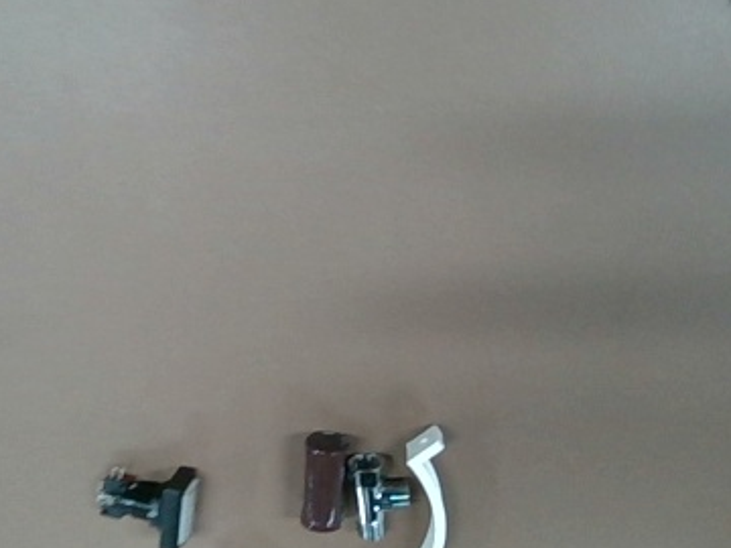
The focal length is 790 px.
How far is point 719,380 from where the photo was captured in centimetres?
52.7

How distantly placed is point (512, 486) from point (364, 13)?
0.32 meters

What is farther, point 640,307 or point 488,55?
point 640,307

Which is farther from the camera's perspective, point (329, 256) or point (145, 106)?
point (329, 256)

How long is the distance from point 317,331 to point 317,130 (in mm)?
126

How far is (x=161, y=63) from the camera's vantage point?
45.5 cm

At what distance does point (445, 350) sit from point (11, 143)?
29.7cm

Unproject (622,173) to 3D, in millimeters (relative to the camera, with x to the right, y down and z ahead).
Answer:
(153, -60, 488)

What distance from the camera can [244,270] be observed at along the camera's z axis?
489 millimetres

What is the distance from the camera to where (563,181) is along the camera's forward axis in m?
0.49

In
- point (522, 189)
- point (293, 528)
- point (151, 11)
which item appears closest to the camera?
point (151, 11)

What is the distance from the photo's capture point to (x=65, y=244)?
1.570 ft

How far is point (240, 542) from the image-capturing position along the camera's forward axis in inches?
21.23

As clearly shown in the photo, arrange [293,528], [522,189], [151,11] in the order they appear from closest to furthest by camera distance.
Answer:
[151,11], [522,189], [293,528]

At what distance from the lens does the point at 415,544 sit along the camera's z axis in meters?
0.55

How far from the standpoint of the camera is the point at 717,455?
54.2 cm

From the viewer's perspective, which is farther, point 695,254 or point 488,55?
point 695,254

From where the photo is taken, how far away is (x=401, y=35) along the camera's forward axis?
1.509 feet

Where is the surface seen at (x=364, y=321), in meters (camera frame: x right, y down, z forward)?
(-0.001, 0.031, 0.503)

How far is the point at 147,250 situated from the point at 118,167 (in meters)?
0.05

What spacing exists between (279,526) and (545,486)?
18.5cm

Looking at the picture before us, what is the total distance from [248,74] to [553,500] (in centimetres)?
34.6

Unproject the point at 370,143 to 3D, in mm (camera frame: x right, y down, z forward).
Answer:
(2, -77, 474)
